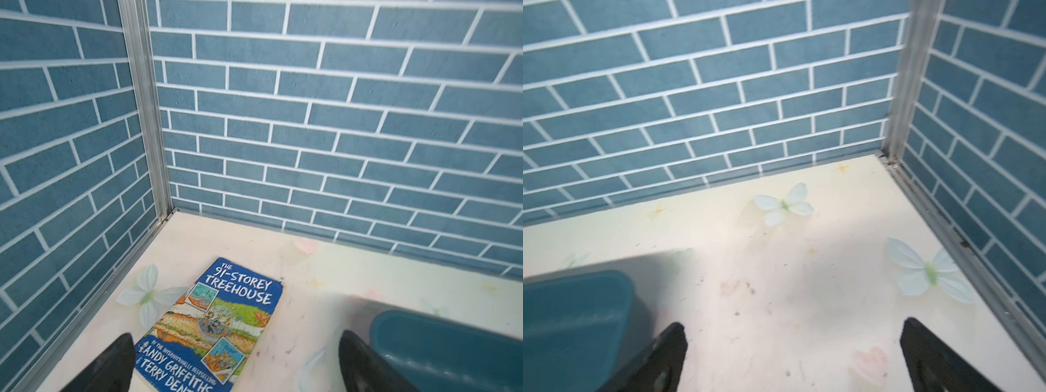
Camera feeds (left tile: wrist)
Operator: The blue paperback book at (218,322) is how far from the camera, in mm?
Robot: around 289 mm
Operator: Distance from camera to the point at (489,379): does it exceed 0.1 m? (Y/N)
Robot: Y
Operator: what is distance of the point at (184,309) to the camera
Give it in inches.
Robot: around 11.8 in
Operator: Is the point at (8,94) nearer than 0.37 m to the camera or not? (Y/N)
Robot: Y
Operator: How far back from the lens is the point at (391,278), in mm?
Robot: around 431 mm
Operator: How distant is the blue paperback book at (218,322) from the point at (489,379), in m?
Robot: around 0.349 m
